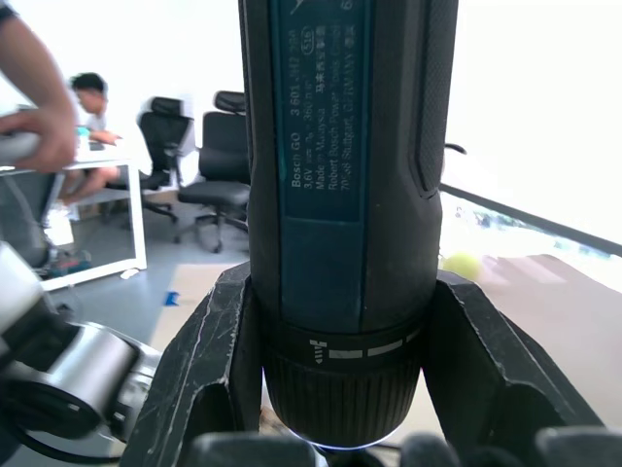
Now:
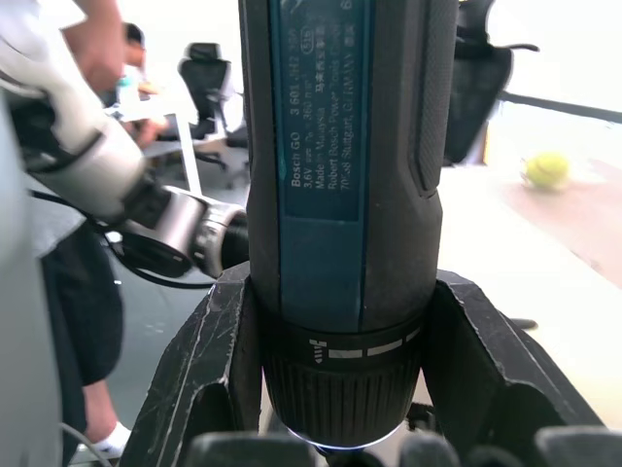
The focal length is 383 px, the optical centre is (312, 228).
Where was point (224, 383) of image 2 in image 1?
on the gripper
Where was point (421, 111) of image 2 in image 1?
on the gripper
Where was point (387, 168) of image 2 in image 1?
on the gripper
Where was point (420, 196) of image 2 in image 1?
on the gripper
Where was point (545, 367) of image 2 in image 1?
on the gripper
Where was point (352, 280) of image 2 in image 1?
moved
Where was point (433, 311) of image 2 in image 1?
on the gripper
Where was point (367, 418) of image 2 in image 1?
on the gripper
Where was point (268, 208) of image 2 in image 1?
on the gripper
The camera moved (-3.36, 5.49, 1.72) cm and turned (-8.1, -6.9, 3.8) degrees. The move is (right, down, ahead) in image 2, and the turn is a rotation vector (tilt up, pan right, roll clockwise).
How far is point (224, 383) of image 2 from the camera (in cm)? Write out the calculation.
In image 1: it moves with the camera, so can't triangulate
Depth ≈ 5.7 cm
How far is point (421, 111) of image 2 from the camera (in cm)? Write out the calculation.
In image 1: it moves with the camera, so can't triangulate
Depth ≈ 6.0 cm
